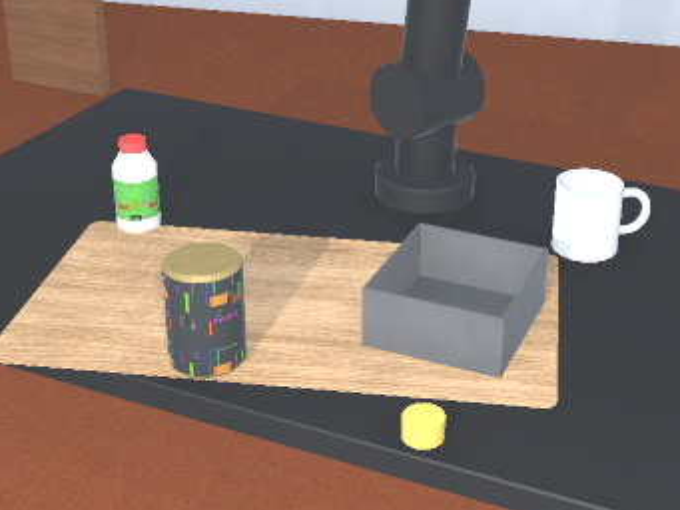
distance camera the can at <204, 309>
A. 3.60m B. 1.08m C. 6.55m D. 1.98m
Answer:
B
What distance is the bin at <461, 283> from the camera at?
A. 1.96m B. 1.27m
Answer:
B
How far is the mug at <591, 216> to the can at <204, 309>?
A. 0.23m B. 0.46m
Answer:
B
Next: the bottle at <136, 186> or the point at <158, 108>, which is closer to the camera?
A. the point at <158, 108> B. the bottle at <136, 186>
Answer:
B
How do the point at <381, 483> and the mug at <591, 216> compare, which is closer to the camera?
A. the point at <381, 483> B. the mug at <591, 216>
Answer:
B
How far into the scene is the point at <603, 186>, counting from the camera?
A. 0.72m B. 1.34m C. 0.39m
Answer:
B
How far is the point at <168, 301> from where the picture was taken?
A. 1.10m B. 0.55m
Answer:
A
